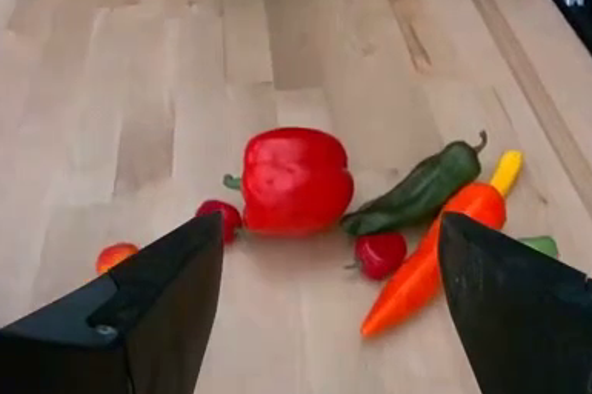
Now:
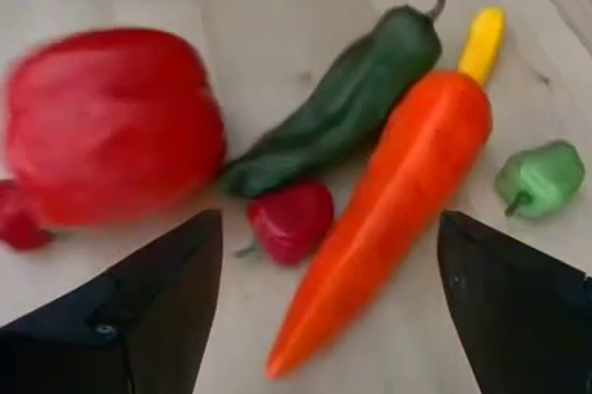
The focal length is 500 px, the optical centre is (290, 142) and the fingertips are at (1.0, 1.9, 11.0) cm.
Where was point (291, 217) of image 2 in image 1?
[382, 251]
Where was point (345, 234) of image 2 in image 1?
[412, 266]
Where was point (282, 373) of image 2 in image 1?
[370, 336]
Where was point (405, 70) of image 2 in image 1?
[458, 178]
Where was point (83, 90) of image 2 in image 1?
[286, 159]
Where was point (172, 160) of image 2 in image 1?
[323, 206]
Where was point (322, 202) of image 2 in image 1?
[401, 245]
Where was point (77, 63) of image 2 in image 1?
[284, 144]
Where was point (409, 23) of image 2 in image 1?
[463, 152]
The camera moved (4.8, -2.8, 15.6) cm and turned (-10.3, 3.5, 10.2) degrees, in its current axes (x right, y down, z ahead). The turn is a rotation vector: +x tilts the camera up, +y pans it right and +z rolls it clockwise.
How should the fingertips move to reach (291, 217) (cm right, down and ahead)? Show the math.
Same point in image 1: (382, 251)
Lens distortion: small
Without the rotation = (382, 251) rotated by (10.3, -3.5, -10.2) degrees = (359, 145)
Parallax in y = 145 − 217 = -72 px
Pixels from centre = 145 − 142 = 3 px
Depth = (focal length × move down − pixels from centre × move ahead) / parallax = (500 × (-2.8) − 3 × 15.6) / (-72) = (-1400 − 46.8) / (-72) = -1446.8 / (-72) = 20.1 cm
Right of the camera = (x − centre x) × depth / focal length = (291 − 290) × 20.1 / 500 = 0.0 cm
Down from the camera = (y − centre y) × depth / focal length = (217 − 142) × 20.1 / 500 = 3.0 cm
From the fingertips = (right, down, depth) − fingertips = (0.0, 3.0, 20.1) − (1.0, 1.9, 11.0) = (-1.0, 1.1, 9.1) cm
Between the fingers? no
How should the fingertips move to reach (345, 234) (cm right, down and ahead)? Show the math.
Same point in image 1: (412, 266)
Lens distortion: small
Without the rotation = (412, 266) rotated by (10.3, -3.5, -10.2) degrees = (389, 153)
Parallax in y = 153 − 234 = -81 px
Pixels from centre = 153 − 142 = 11 px
Depth = (focal length × move down − pixels from centre × move ahead) / parallax = (500 × (-2.8) − 11 × 15.6) / (-81) = (-1400 − 171.6) / (-81) = -1571.6 / (-81) = 19.4 cm
Right of the camera = (x − centre x) × depth / focal length = (345 − 290) × 19.4 / 500 = 2.1 cm
Down from the camera = (y − centre y) × depth / focal length = (234 − 142) × 19.4 / 500 = 3.6 cm
From the fingertips = (right, down, depth) − fingertips = (2.1, 3.6, 19.4) − (1.0, 1.9, 11.0) = (1.1, 1.7, 8.4) cm
Between the fingers? no
